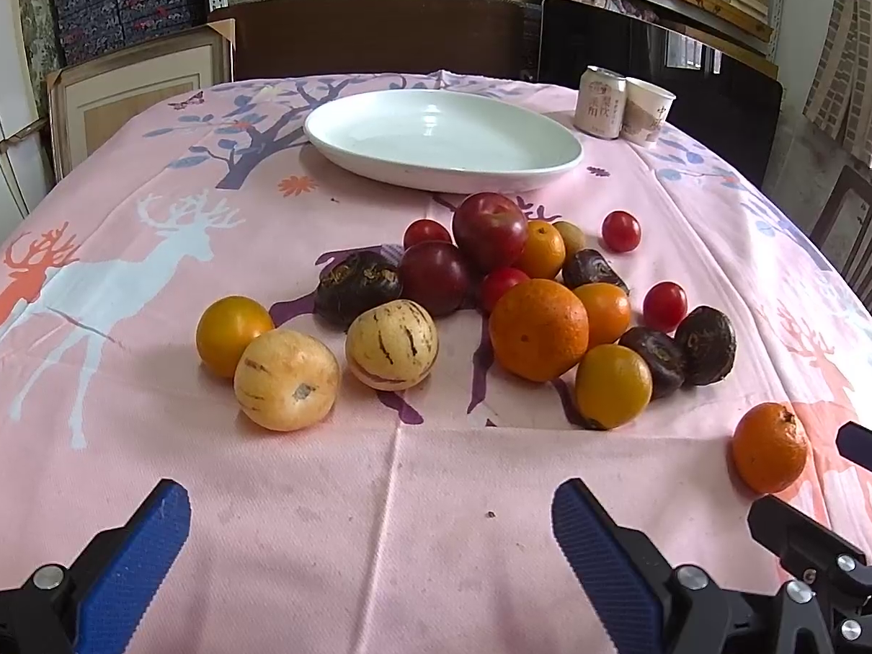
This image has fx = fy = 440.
> Which way should the wrist camera pan, left or right, to push the pale yellow fruit located at <286, 382> out of the image soonest?
right
> In standard image coordinates, is the x value of the small red tomato located at <622, 229> less than half the image width?
no
> Suppose a depth sensor read the orange located at <538, 327> as exactly as far away as the small red tomato located at <622, 229>, and the reading for the small red tomato located at <622, 229> was accurate. Was the reading for the orange located at <538, 327> too low or too high?
too high
> If the gripper always grabs whichever remaining object is closest to the camera, would it grab the small red tomato located at <622, 229> later than the pale yellow fruit located at <286, 382>?
yes
